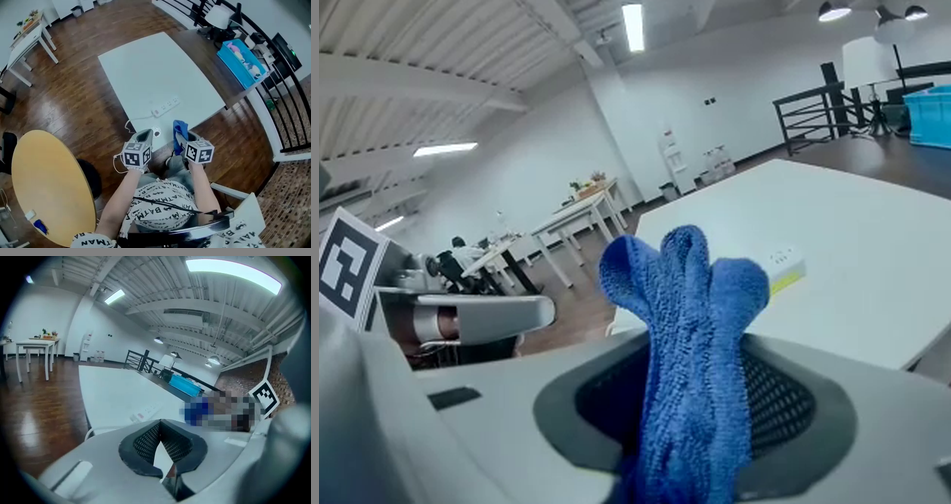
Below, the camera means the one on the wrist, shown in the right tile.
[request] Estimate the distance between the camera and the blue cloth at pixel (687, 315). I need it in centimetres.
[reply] approximately 8.9 centimetres
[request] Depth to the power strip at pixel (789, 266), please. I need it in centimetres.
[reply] approximately 23.4 centimetres
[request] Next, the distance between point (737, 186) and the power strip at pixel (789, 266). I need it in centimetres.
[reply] approximately 47.9 centimetres
